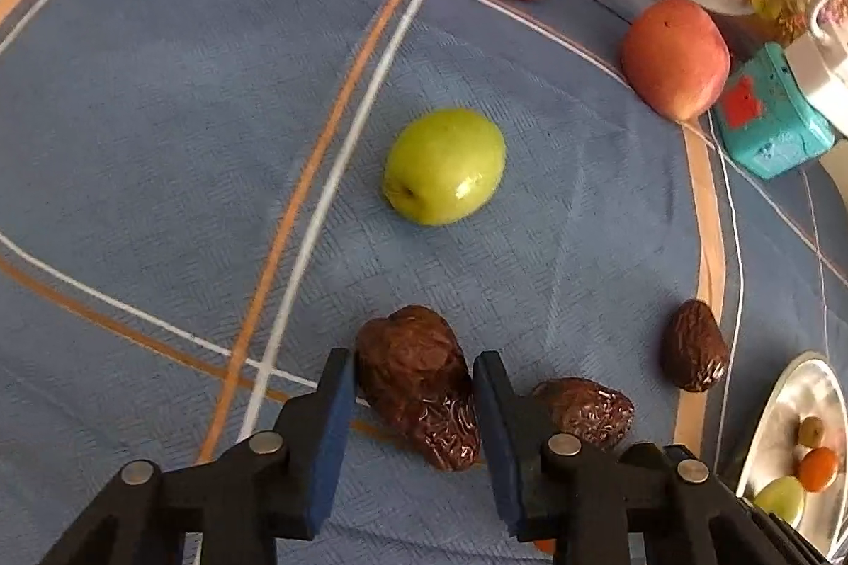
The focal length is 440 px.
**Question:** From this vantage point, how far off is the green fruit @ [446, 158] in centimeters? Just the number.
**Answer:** 14.2

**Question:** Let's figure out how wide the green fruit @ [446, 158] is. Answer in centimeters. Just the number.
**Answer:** 4.0

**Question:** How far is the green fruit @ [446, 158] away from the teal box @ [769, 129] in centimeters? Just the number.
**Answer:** 27.1

